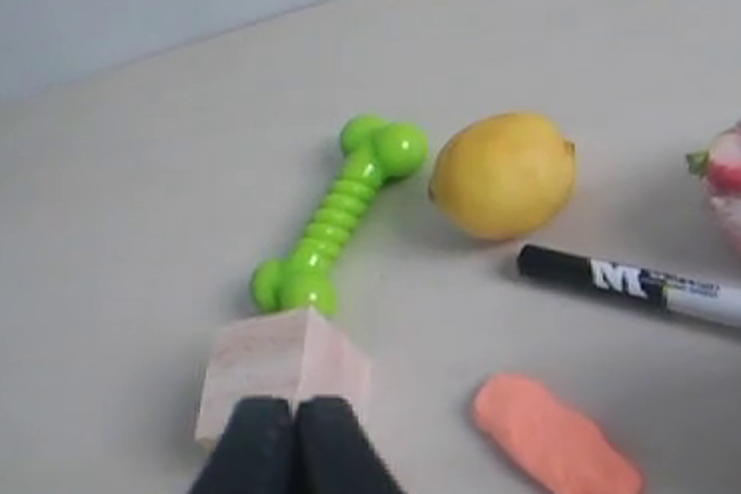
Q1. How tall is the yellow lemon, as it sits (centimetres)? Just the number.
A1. 5.6

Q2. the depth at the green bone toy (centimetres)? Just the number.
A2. 56.4

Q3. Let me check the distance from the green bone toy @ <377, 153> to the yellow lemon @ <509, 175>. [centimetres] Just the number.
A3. 11.6

